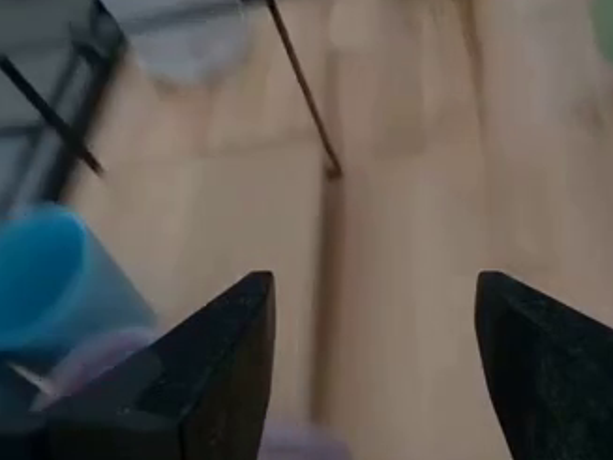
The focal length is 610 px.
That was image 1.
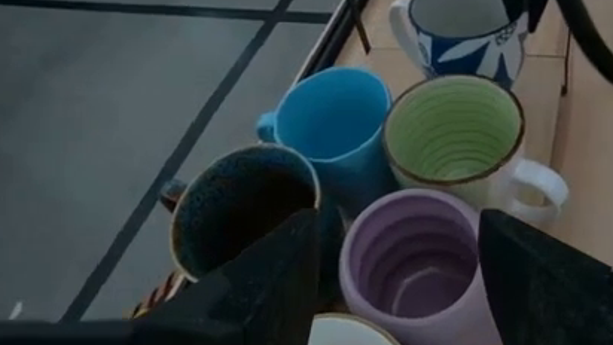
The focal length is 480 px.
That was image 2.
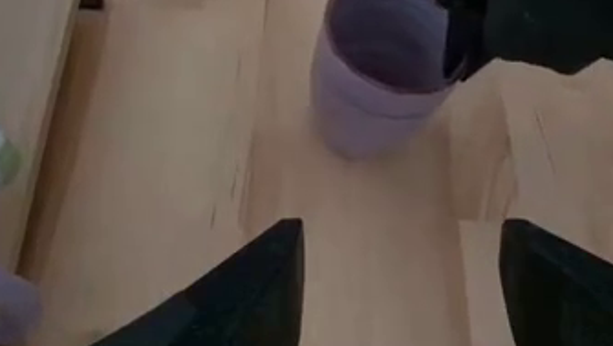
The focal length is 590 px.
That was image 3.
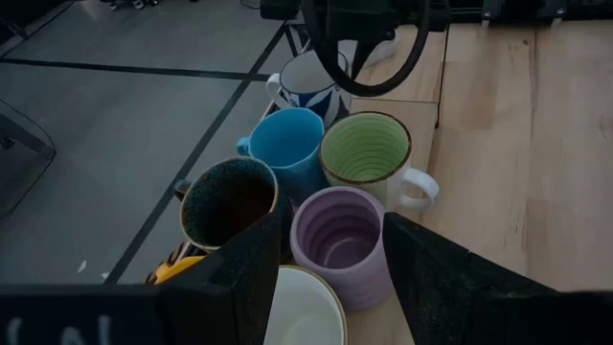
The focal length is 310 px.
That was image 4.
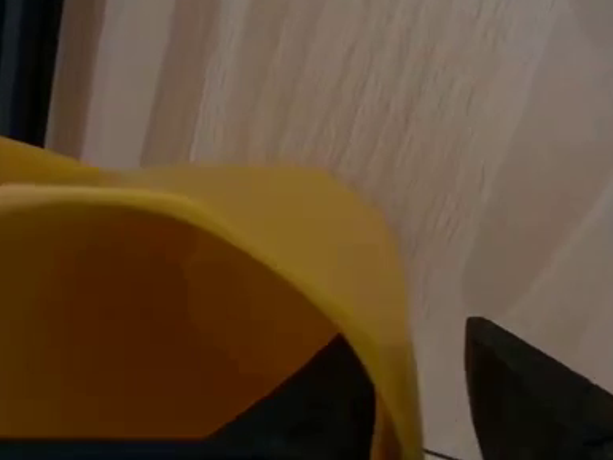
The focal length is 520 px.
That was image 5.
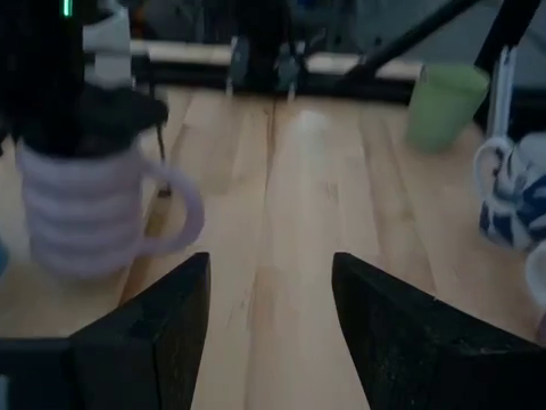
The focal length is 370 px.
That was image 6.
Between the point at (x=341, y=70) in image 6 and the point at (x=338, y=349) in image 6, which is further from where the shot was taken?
The point at (x=341, y=70) in image 6.

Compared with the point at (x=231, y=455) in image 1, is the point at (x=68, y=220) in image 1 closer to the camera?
No.

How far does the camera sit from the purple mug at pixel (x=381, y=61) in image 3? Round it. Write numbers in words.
Thirty-eight centimetres.

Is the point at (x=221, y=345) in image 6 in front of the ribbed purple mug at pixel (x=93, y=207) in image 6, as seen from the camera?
No.

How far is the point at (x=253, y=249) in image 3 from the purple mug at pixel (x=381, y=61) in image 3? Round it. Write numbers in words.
Thirty centimetres.

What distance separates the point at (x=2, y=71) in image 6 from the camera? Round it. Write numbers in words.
Nineteen centimetres.

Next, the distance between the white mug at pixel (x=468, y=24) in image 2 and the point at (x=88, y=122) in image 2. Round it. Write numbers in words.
Two hundred twenty-three centimetres.

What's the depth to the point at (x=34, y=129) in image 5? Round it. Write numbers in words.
Twenty centimetres.

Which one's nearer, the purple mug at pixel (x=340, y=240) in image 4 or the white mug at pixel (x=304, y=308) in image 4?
The white mug.

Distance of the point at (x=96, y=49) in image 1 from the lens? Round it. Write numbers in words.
Sixty-nine centimetres.

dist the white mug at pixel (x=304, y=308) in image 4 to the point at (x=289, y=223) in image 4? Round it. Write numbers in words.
Nine centimetres.

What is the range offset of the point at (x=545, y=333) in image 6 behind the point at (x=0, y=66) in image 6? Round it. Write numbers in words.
Fifteen centimetres.

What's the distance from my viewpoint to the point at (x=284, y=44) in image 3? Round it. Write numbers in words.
Forty-five centimetres.

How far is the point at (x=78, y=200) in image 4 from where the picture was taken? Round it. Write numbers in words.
One hundred ninety-three centimetres.

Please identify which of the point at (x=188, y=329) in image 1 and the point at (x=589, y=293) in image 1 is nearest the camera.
The point at (x=188, y=329) in image 1.

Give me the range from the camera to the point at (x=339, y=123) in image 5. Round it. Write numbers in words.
Fifteen centimetres.

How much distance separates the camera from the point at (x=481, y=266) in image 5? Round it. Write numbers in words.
Fifteen centimetres.

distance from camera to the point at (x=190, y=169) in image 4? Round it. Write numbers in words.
One hundred eighty-six centimetres.

